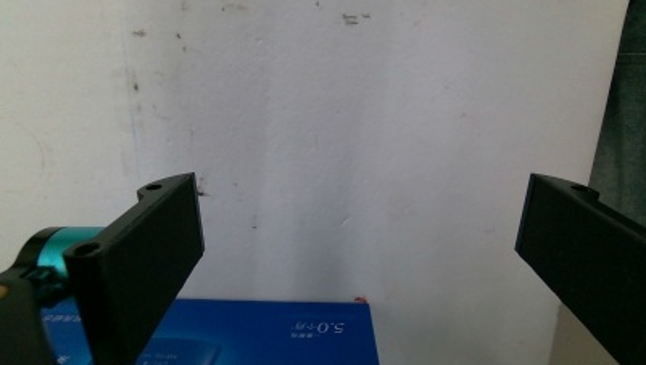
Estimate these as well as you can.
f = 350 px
Seen from the camera, the point at (232, 124) lies at a depth of 22.3 centimeters.
Relative to the camera, the point at (596, 50) sits at a depth of 20.7 centimeters.
The z-distance from the camera to the point at (374, 135) is 22.3 centimeters.
The estimated depth of the point at (629, 164) from the camera is 32.8 centimeters.
The range from the camera to the point at (184, 188) is 9.3 centimeters.
Straight-line distance, the point at (184, 188) to the point at (232, 124): 13.7 centimeters.
The depth of the point at (260, 259) is 24.8 centimeters.
